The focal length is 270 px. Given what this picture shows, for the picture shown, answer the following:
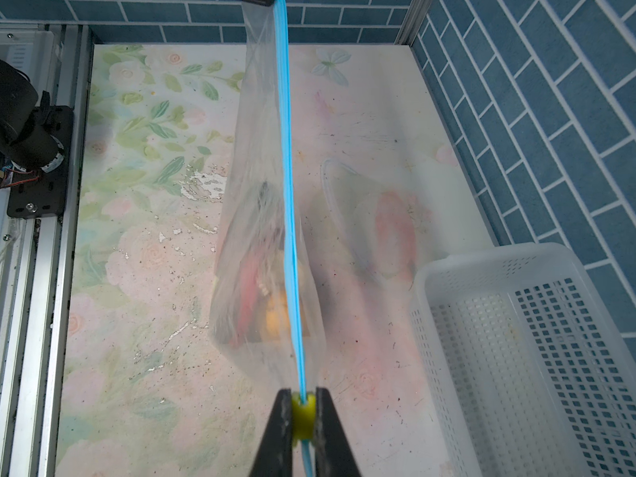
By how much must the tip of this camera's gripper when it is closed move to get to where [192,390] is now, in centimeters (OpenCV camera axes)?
(-16.1, 13.8, 25.1)

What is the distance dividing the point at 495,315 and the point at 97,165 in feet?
2.326

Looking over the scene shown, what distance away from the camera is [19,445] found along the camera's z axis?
0.286m

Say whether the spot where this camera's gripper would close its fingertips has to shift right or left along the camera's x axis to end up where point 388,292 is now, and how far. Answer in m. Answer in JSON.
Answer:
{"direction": "right", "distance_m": 0.124}

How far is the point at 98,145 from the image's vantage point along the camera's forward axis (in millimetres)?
444

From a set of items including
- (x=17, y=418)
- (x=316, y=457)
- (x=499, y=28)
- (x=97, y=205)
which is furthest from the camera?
(x=499, y=28)

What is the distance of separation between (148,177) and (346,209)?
13.64 inches

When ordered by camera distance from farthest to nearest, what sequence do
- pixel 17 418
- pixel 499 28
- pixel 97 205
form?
pixel 499 28 → pixel 97 205 → pixel 17 418

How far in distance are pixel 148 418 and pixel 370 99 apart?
664 millimetres

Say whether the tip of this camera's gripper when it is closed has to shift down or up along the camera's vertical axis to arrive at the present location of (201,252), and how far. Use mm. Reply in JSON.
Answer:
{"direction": "up", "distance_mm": 32}

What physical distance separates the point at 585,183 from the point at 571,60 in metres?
0.167

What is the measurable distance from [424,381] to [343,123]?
1.530 ft

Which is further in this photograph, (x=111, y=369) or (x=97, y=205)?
(x=97, y=205)

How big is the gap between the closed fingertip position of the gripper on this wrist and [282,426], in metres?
0.020

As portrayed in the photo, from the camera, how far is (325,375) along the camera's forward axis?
383mm

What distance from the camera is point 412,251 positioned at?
0.490m

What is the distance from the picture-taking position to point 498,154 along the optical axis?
54.4 centimetres

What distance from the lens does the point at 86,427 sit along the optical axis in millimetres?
305

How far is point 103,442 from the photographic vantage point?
303 mm

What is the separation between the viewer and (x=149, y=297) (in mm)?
373

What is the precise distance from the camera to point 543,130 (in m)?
0.464

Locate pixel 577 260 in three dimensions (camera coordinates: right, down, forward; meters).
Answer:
(0.374, 0.030, 0.414)

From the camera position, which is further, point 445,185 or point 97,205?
point 445,185

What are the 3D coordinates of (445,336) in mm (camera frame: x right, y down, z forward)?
(202, 147, 441)

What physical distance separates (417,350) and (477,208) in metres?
0.301

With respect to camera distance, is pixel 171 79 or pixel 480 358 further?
pixel 171 79

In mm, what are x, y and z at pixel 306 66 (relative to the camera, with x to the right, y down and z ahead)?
(-28, -357, 610)
